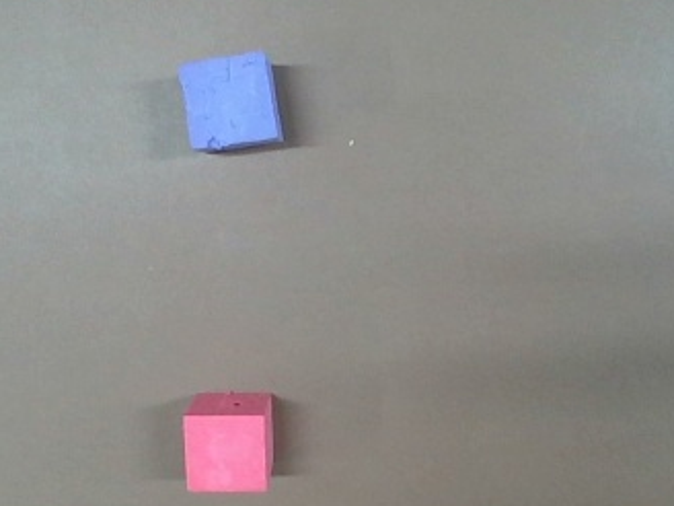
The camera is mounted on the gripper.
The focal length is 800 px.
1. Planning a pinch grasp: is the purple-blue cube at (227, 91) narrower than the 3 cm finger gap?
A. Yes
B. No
B. No
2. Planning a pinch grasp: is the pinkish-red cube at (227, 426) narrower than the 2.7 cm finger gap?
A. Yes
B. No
B. No
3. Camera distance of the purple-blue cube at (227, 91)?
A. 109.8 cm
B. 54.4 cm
B. 54.4 cm
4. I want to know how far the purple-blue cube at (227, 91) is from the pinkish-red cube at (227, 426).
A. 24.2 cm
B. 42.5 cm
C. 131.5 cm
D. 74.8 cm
A. 24.2 cm
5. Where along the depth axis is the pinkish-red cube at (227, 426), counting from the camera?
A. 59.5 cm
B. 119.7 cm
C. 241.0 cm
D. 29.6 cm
A. 59.5 cm
